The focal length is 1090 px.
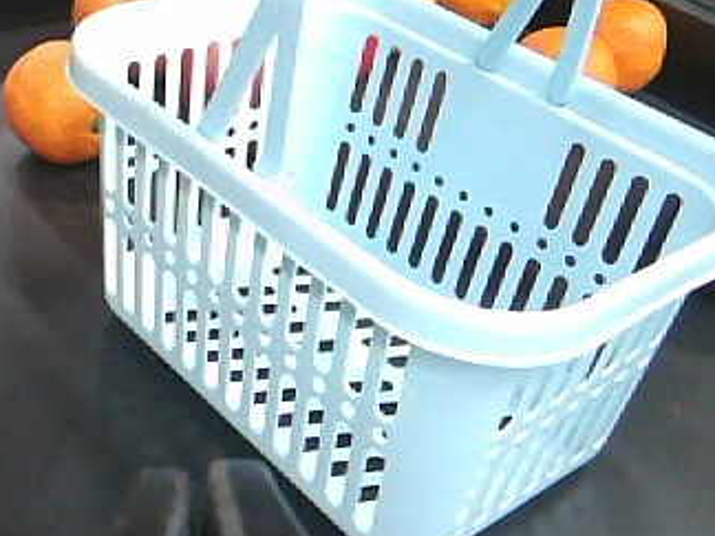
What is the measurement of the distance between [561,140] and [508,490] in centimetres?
16.6

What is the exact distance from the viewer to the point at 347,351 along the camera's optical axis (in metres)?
0.411

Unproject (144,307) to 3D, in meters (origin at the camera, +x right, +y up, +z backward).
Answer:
(-0.100, -0.019, -0.514)

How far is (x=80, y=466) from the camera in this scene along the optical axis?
0.478 meters

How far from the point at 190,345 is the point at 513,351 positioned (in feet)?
0.630

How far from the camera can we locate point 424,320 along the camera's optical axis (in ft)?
1.187

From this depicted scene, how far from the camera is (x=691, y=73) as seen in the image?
876 millimetres

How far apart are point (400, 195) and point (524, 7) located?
0.421ft

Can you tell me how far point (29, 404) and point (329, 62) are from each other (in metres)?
0.246

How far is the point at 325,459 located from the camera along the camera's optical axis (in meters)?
0.440

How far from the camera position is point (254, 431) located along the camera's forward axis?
0.483 meters

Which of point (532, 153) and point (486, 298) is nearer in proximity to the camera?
point (532, 153)

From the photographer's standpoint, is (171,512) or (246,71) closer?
(171,512)

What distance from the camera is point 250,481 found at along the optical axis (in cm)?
11.1

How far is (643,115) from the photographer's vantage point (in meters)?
0.505

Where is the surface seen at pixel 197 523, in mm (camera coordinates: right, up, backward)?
(-15, -24, -103)

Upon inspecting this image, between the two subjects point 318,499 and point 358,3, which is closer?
point 318,499

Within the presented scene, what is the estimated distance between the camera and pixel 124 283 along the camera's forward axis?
0.518 m

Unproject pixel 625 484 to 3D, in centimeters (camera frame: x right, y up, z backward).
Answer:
(12.2, -10.0, -53.7)

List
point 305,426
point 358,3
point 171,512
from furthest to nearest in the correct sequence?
1. point 358,3
2. point 305,426
3. point 171,512

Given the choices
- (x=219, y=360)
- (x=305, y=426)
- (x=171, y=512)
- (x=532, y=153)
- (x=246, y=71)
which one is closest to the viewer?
(x=171, y=512)

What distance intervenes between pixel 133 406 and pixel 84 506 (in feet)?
0.210

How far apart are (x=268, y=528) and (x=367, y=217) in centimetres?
52.5
